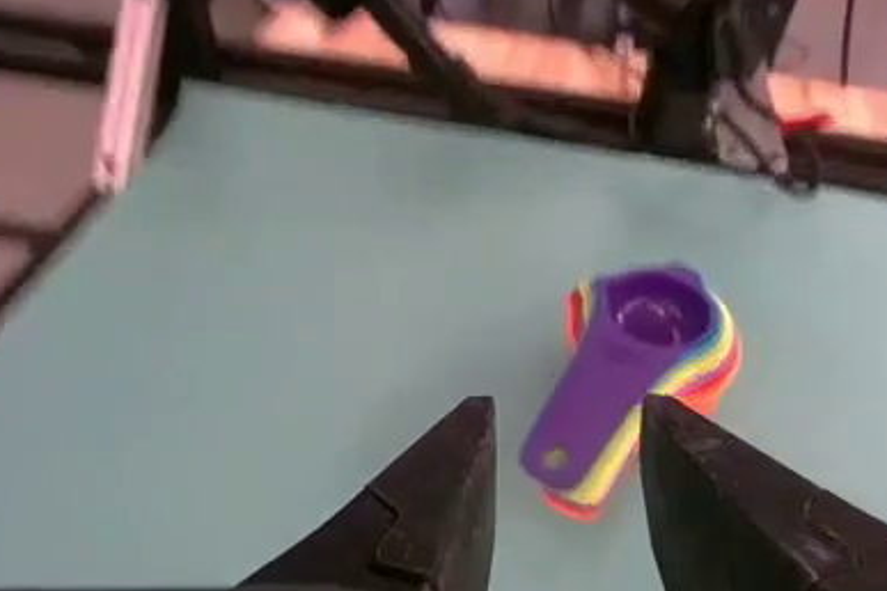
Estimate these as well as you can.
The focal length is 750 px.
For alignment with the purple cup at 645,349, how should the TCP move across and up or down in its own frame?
right 4.8cm, then down 7.6cm

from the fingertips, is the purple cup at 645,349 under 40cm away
yep

